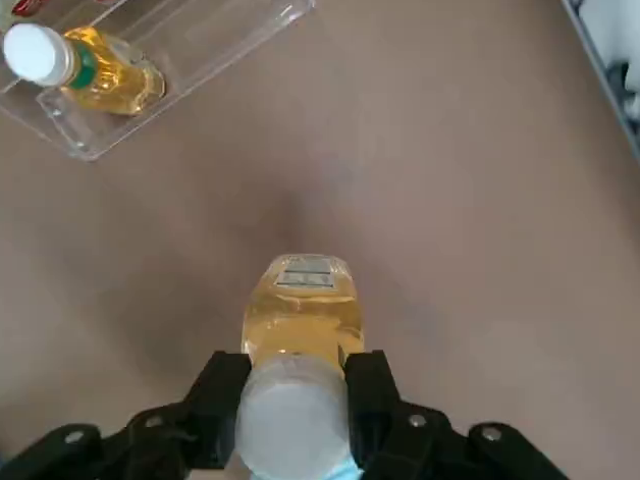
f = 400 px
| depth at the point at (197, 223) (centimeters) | 48 |
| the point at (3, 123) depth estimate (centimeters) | 46 |
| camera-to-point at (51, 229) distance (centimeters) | 49 |
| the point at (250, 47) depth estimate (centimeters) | 44 |
